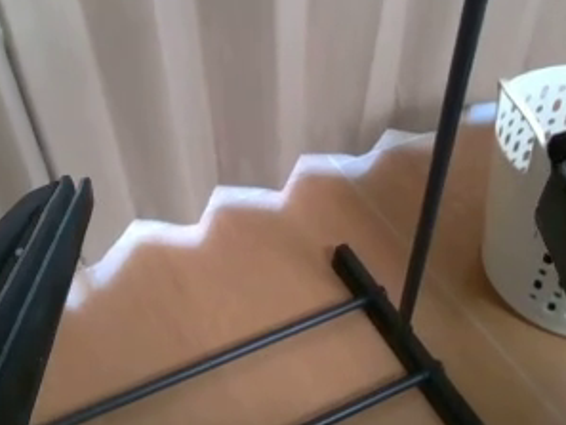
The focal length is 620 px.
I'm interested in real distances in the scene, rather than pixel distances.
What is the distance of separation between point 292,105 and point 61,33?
429 millimetres

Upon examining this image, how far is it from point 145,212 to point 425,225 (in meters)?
0.549

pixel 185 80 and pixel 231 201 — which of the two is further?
pixel 231 201

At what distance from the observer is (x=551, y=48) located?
4.670 ft

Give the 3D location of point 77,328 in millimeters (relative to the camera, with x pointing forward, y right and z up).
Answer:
(1039, -344, -194)

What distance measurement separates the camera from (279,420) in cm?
92.7

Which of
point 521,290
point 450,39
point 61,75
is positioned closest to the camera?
point 61,75

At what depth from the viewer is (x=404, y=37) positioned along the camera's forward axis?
47.59 inches

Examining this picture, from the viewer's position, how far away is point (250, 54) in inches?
39.97

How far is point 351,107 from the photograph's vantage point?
4.024 ft

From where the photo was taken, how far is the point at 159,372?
98.1cm

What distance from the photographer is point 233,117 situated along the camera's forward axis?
110.5 centimetres

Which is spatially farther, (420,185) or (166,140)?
(420,185)

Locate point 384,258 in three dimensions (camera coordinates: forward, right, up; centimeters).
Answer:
(115.3, 18.5, -8.3)

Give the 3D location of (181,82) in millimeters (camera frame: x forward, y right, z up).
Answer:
(980, -157, 203)

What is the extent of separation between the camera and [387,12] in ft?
3.654

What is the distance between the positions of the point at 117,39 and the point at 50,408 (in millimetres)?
560

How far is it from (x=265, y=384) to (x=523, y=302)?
43.6cm

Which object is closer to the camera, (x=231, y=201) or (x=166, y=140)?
(x=166, y=140)

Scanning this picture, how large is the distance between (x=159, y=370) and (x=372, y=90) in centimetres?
65.3

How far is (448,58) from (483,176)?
0.836ft

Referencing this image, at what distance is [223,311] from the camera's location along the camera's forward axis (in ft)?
3.497

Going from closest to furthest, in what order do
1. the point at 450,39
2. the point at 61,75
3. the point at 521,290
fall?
the point at 61,75 < the point at 521,290 < the point at 450,39
